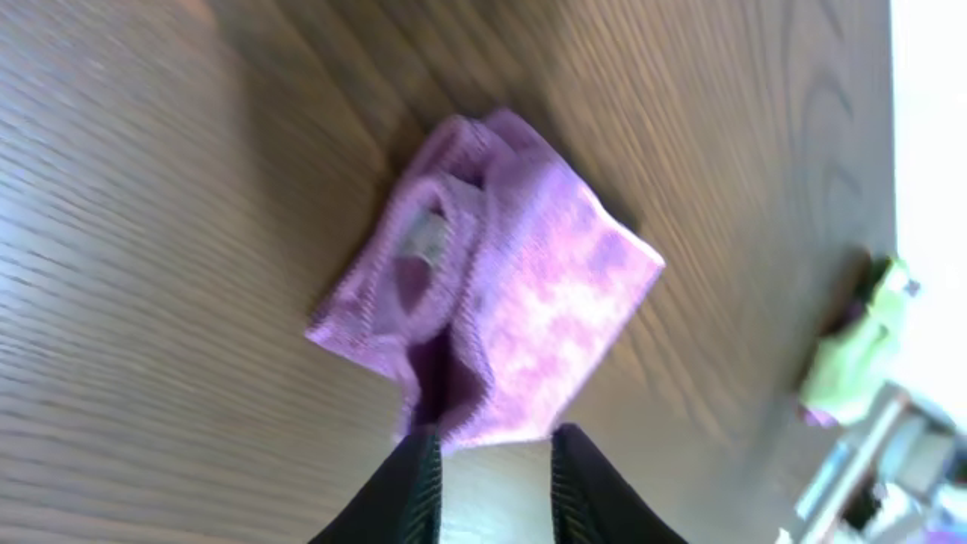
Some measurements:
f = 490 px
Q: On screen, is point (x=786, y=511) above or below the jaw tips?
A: Point (x=786, y=511) appears below the jaw tips in the 2D image.
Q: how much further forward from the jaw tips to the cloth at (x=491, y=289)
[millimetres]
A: It's 73 mm.
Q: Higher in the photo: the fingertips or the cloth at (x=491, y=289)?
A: The cloth at (x=491, y=289) is higher in the photo.
